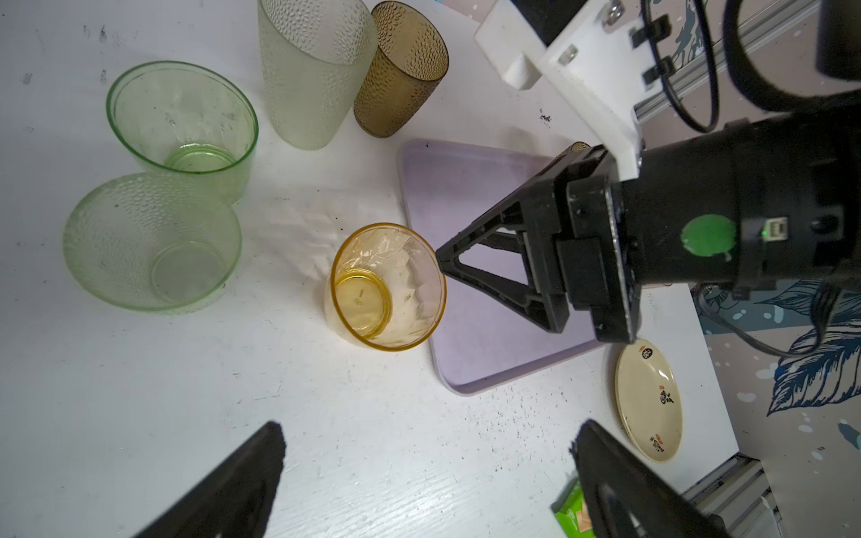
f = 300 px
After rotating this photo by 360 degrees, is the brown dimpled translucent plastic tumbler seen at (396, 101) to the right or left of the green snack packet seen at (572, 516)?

left

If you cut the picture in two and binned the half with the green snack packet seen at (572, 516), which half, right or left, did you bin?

right

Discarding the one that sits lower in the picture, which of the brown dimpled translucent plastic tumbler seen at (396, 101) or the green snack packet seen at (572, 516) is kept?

the brown dimpled translucent plastic tumbler

